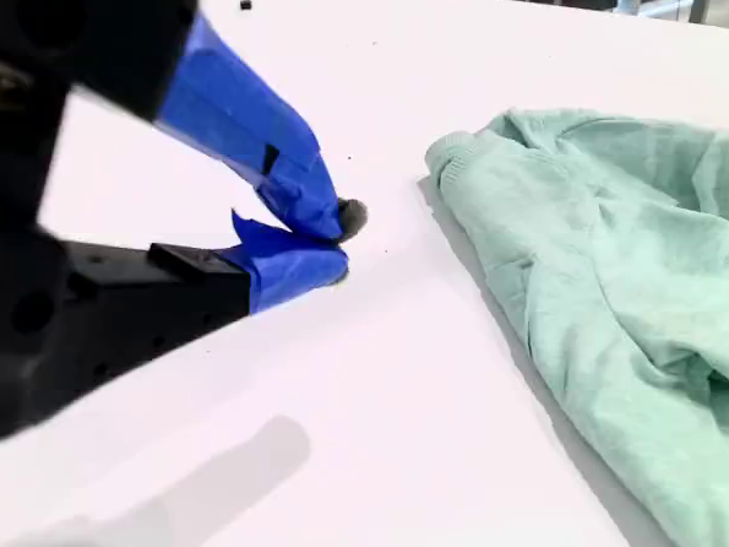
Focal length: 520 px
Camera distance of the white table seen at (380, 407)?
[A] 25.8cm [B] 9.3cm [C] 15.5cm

[C]

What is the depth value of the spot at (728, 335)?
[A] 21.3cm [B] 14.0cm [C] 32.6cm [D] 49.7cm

[B]

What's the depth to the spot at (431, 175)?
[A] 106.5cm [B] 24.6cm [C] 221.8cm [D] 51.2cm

[B]

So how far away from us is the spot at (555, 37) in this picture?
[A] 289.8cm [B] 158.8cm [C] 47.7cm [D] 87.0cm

[C]

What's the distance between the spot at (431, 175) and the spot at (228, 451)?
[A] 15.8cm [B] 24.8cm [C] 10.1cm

[A]

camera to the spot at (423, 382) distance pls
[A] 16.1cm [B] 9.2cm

[A]

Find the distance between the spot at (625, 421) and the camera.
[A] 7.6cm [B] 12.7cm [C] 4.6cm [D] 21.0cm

[B]

